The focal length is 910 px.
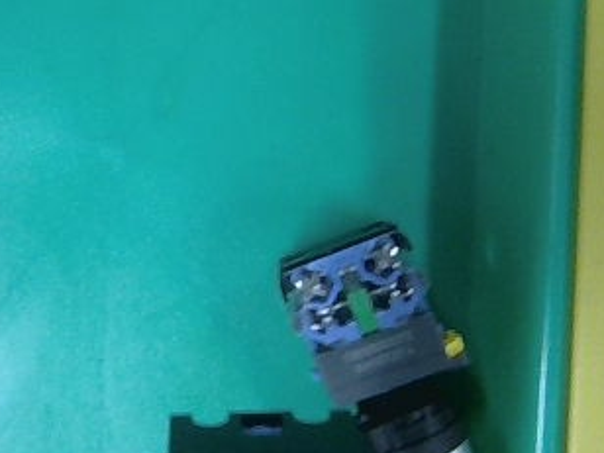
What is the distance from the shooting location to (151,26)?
25.5 centimetres

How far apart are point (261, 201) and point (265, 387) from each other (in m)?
0.054

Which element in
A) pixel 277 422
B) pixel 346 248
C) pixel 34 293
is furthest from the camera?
pixel 34 293

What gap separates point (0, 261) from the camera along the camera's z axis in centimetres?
25.8

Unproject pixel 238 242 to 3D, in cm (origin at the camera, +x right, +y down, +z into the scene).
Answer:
(-1.8, 0.5, 26.2)

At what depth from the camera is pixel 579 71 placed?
0.237 metres

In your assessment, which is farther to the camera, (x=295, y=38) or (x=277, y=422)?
(x=295, y=38)

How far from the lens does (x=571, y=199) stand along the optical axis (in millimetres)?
242

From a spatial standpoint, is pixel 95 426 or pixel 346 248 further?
pixel 95 426

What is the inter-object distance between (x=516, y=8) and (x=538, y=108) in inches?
1.12

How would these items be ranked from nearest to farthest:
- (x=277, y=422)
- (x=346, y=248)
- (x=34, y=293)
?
(x=277, y=422)
(x=346, y=248)
(x=34, y=293)

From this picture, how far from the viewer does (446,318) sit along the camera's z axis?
0.268m

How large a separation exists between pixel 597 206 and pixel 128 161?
126 millimetres

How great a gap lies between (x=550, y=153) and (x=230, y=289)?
9.5cm

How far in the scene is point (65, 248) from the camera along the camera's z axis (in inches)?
10.20

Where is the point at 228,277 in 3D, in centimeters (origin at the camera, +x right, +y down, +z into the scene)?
(-2.1, 1.5, 26.3)

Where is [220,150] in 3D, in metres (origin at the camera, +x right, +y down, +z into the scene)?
(-0.023, -0.022, 0.259)

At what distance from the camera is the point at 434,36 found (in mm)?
260

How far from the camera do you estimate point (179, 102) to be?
0.844 feet

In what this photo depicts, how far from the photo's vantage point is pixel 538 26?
242mm

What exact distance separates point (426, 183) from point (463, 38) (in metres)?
0.042

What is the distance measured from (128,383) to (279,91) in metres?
0.096
